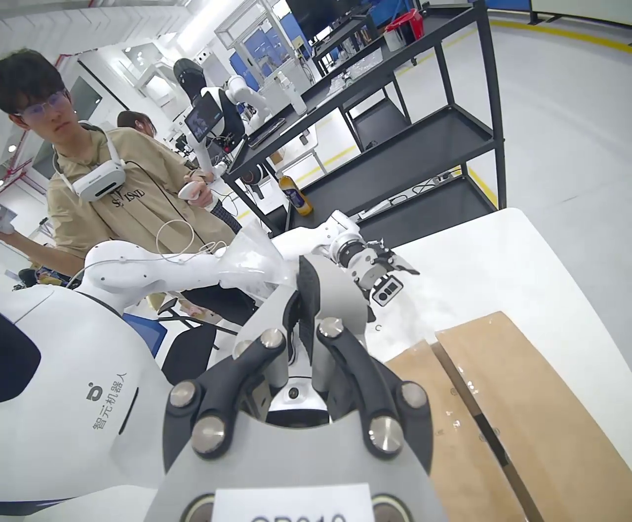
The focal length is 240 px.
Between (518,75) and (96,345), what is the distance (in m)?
3.050

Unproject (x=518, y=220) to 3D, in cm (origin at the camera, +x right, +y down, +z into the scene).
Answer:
(55.3, -10.9, 59.3)

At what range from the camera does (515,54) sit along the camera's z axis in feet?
6.425

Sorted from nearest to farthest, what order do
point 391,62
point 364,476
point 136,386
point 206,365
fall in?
1. point 364,476
2. point 136,386
3. point 391,62
4. point 206,365

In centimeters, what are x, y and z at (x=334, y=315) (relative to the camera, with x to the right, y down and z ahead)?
(1.0, 2.2, 9.3)

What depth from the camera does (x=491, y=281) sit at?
55.7 centimetres

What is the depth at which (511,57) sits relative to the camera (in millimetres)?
1973

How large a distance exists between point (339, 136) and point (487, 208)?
6.957 ft

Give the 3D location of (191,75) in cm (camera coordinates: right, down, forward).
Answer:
(-69.7, -110.0, 131.7)

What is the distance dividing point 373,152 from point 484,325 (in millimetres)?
774

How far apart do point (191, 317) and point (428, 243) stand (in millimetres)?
1254

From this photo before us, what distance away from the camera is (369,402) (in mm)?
61

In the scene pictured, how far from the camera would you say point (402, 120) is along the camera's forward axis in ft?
4.886

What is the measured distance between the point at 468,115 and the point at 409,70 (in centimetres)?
276.2

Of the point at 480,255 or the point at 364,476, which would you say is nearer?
the point at 364,476

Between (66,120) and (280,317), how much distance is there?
97.0 cm

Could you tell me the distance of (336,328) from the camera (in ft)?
0.267

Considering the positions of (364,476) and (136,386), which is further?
(136,386)

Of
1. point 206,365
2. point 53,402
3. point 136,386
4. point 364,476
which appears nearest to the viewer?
point 364,476

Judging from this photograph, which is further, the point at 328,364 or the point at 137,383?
the point at 137,383

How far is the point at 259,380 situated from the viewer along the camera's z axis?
0.075m

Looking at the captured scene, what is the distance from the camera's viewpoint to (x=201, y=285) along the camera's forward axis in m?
0.551

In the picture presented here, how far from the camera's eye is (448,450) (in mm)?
306
